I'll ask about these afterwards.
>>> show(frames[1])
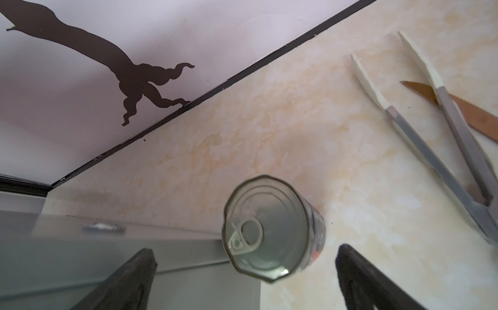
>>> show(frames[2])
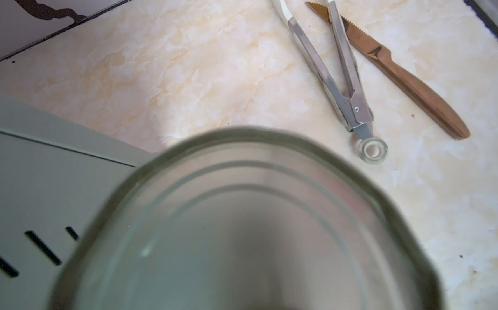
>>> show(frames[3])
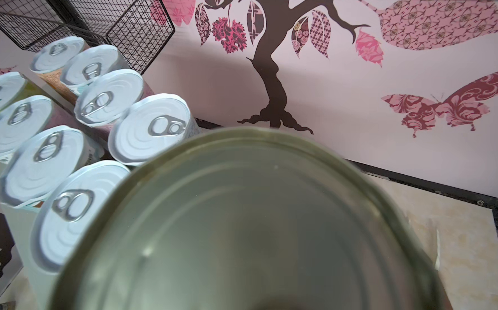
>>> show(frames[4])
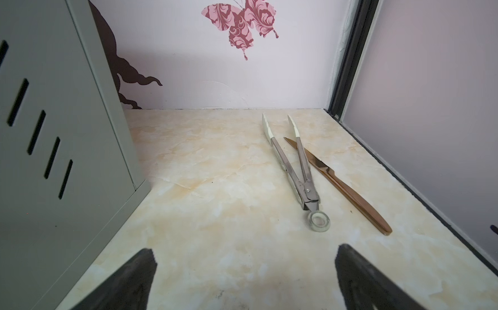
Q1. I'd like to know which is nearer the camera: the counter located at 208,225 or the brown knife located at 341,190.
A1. The counter

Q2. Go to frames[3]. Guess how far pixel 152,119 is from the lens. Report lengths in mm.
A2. 170 millimetres

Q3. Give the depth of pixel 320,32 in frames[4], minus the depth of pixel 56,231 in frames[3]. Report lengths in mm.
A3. 348 millimetres

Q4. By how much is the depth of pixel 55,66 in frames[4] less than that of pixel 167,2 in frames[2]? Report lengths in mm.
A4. 158 millimetres

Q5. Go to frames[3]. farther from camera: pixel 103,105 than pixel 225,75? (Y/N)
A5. N

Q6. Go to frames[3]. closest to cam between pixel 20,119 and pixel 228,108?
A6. Pixel 20,119

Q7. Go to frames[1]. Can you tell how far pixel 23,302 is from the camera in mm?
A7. 67 millimetres

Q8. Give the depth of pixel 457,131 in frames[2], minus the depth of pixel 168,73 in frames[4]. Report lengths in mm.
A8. -305 millimetres

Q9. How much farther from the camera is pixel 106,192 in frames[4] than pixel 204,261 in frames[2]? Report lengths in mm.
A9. 50 millimetres

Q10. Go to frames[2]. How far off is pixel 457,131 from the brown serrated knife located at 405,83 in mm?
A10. 60 millimetres

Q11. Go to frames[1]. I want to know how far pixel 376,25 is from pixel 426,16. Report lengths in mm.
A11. 55 millimetres

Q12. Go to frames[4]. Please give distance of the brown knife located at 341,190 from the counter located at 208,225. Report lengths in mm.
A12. 189 millimetres

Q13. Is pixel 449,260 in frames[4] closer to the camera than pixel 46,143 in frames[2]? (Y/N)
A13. N

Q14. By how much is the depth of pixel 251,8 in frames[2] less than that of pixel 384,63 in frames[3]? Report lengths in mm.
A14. 105 millimetres

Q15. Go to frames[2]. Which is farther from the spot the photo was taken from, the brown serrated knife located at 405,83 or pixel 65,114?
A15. Pixel 65,114

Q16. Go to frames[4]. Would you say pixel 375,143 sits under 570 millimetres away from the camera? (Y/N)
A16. Y

